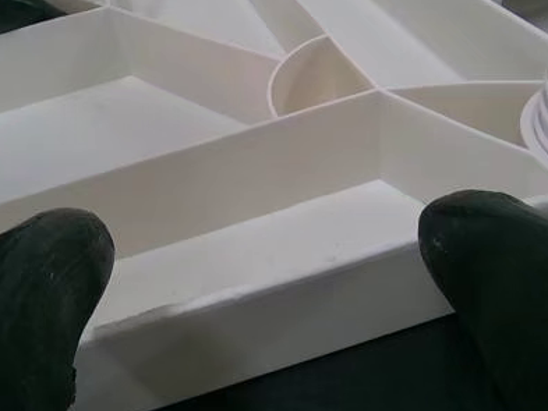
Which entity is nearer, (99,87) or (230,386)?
(230,386)

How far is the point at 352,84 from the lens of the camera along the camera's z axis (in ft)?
0.609

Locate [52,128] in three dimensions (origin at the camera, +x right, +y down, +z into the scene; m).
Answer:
(-0.092, -0.032, 0.225)

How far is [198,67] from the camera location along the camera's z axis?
216 millimetres

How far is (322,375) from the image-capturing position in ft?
0.488

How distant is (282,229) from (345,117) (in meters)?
0.037

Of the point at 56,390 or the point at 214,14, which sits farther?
the point at 214,14

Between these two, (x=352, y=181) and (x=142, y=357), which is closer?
(x=142, y=357)

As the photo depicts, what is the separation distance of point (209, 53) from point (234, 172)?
69 mm

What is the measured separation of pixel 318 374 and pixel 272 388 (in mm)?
12

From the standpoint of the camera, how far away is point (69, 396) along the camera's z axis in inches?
3.20

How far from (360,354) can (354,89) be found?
0.275ft

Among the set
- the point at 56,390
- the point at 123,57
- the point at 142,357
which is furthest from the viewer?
the point at 123,57

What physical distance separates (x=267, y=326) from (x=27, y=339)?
0.071m

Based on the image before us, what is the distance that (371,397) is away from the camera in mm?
144

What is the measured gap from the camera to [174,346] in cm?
12.5

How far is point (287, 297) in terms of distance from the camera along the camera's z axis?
0.125 metres

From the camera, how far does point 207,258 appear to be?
16.3cm

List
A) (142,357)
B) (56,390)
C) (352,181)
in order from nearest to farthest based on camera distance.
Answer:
1. (56,390)
2. (142,357)
3. (352,181)

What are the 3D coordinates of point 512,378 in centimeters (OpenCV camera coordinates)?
(3.2, 2.3, 8.1)

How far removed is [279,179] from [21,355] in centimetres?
10.9

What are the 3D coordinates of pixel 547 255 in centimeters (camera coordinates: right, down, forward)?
(3.5, 0.6, 7.6)

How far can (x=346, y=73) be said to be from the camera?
0.617 ft
